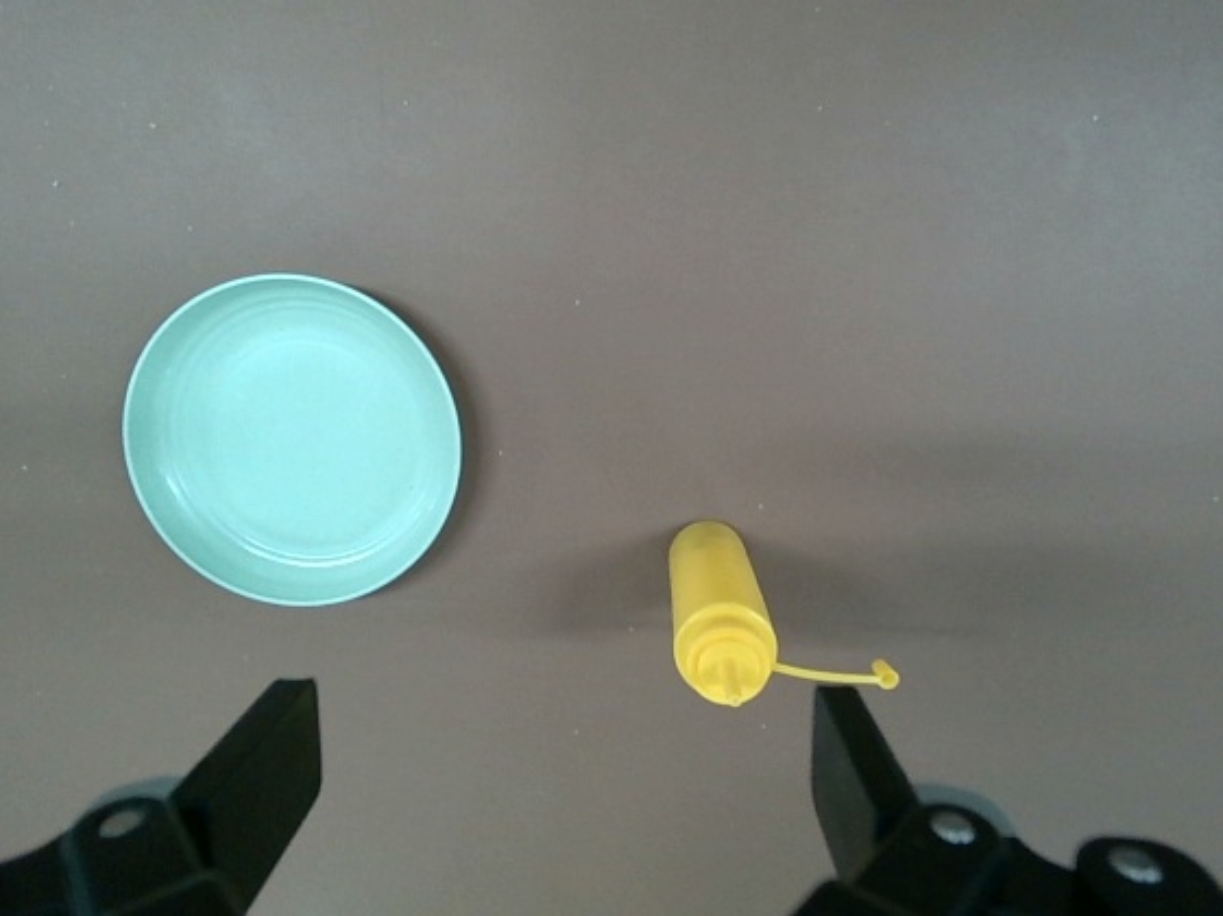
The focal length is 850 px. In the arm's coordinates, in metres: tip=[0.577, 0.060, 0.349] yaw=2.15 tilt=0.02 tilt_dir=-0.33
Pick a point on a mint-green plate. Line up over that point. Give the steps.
Mint-green plate: at (293, 437)
Spot straight below the gripper: (615, 420)
Error right in the picture ≈ -0.194 m
Error up in the picture ≈ -0.007 m
Picture right, in the arm's axes = (cos(yaw), sin(yaw)) = (cos(2.15), sin(2.15)) = (-0.547, 0.837)
Picture up, in the arm's axes = (-sin(yaw), cos(yaw)) = (-0.837, -0.547)
Move = error right * picture right + error up * picture up = -0.194 * (-0.547, 0.837) + (-0.007) * (-0.837, -0.547) = (0.112, -0.159) m
New position = tip + move = (0.577, 0.060) + (0.112, -0.159) = (0.689, -0.099) m
Length of the move = sqrt(0.112^2 + (-0.159)^2) = 0.194 m
Already lined up (within 0.02 m)? 0.194 >= 0.02, so no
